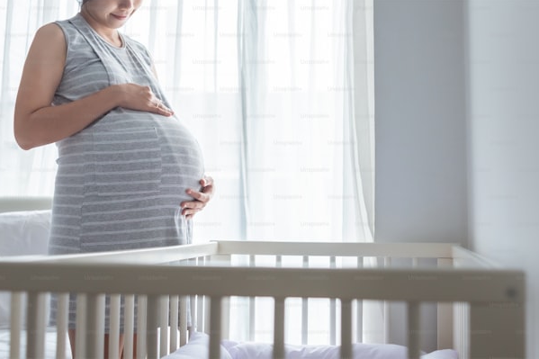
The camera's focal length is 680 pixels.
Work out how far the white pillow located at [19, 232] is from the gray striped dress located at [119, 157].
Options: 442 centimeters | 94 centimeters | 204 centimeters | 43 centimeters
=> 94 centimeters
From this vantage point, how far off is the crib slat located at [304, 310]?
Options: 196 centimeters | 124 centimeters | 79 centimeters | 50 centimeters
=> 196 centimeters
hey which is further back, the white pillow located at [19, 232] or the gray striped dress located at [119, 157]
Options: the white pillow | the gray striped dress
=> the white pillow
